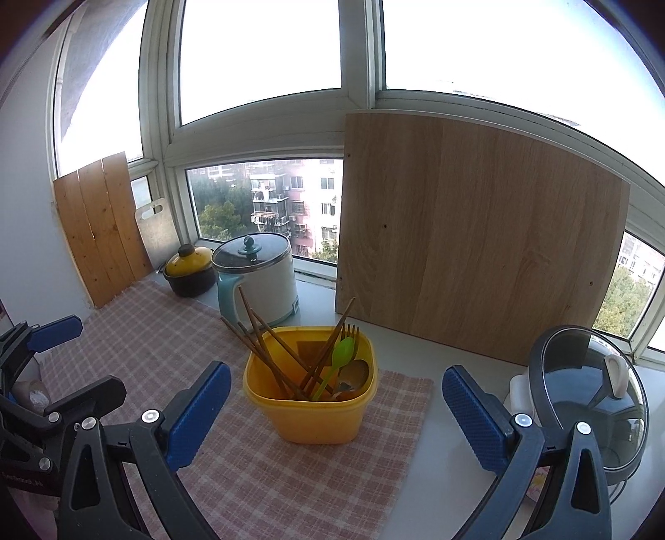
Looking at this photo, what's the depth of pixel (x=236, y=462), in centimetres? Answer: 28.5 cm.
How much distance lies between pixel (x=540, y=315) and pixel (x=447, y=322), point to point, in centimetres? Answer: 19.1 cm.
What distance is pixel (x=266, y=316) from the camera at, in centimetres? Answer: 50.4 cm.
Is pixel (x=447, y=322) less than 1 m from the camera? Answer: Yes.
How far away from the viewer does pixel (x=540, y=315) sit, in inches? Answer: 14.0 in.
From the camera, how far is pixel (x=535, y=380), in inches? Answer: 8.6 in.
